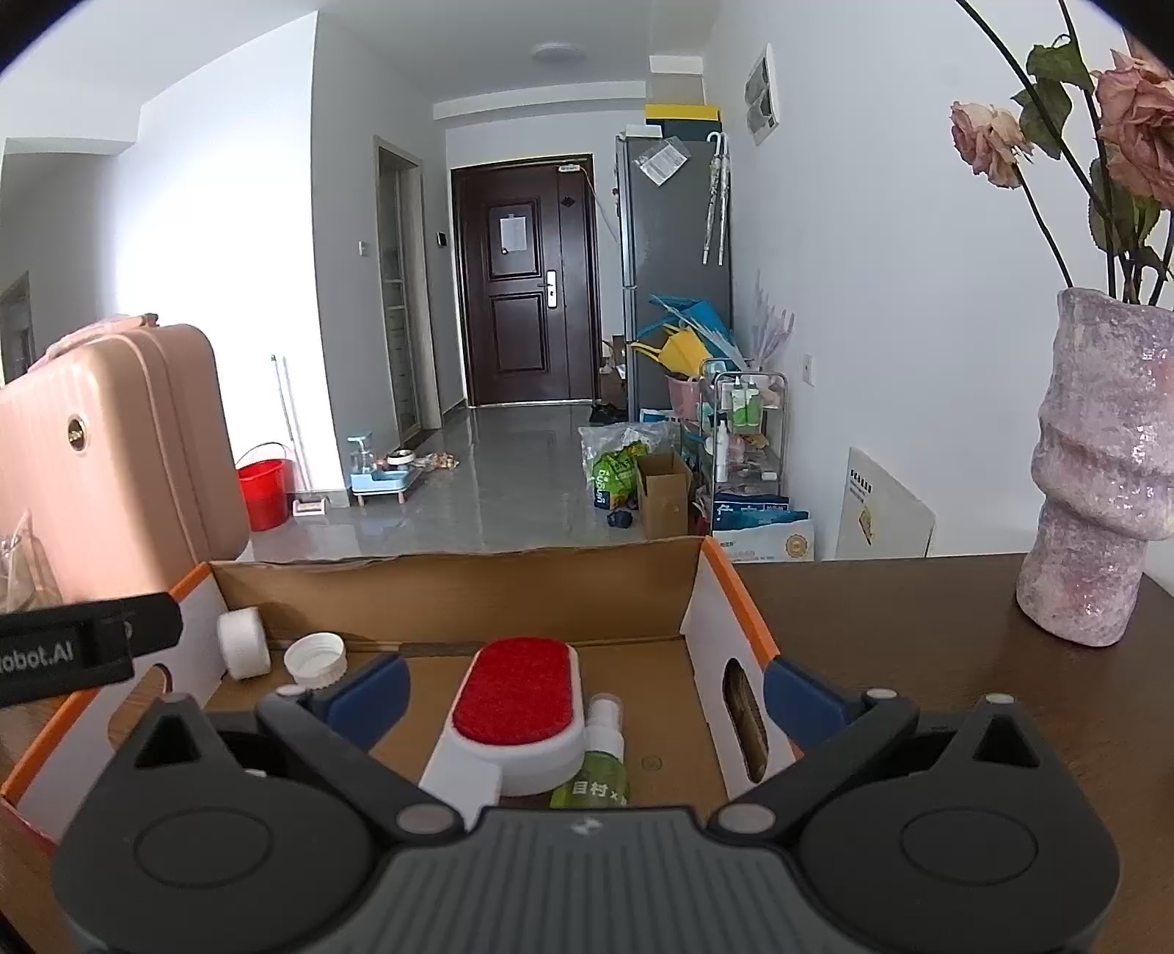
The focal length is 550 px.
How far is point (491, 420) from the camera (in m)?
4.162
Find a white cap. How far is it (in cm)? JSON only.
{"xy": [605, 713], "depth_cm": 24.3}
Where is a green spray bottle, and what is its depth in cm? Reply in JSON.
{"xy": [601, 783], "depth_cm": 19.7}
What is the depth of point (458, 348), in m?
4.320
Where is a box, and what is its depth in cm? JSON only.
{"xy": [662, 475], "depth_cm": 204.2}
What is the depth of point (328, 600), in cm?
31.3
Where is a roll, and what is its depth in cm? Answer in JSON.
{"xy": [242, 634], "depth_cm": 28.2}
